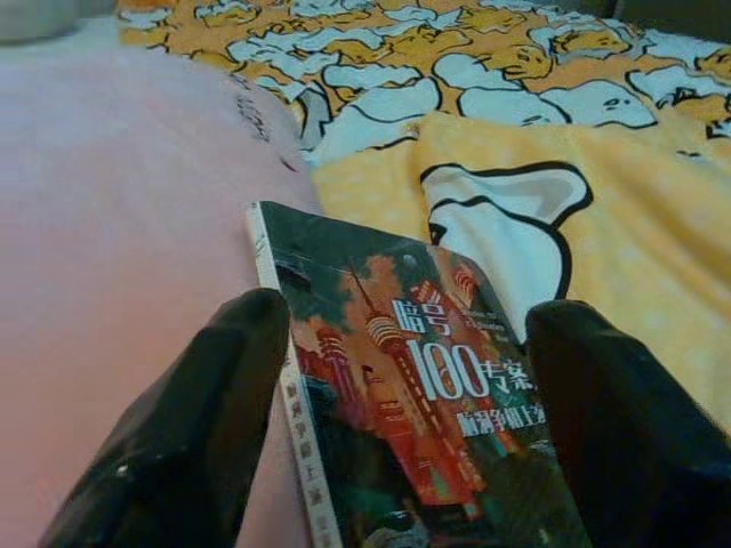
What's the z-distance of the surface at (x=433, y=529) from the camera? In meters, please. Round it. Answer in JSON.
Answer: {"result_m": 0.14}
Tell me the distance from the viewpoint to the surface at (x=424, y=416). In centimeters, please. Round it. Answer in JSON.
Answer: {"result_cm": 16}
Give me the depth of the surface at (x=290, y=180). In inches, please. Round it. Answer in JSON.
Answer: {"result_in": 9}
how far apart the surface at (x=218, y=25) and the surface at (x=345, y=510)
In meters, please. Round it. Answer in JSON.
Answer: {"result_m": 0.86}
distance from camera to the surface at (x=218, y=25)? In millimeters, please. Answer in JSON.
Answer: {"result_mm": 773}
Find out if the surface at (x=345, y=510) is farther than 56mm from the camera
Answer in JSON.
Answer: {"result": true}
